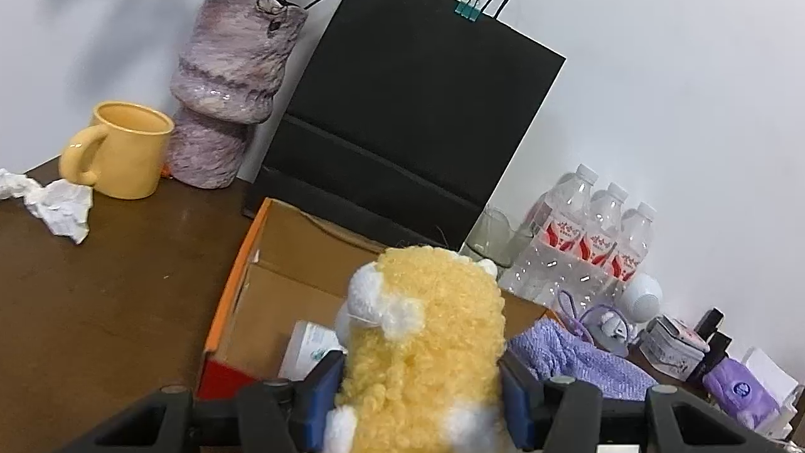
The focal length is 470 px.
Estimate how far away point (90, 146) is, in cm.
35.5
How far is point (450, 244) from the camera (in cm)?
56.2
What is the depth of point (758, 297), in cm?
79.3
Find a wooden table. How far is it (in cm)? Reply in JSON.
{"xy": [47, 315], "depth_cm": 24.7}
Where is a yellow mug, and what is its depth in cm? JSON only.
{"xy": [123, 149], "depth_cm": 38.6}
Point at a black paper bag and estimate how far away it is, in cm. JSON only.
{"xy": [418, 120], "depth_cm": 50.7}
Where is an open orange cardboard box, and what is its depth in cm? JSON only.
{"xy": [236, 283], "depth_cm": 27.8}
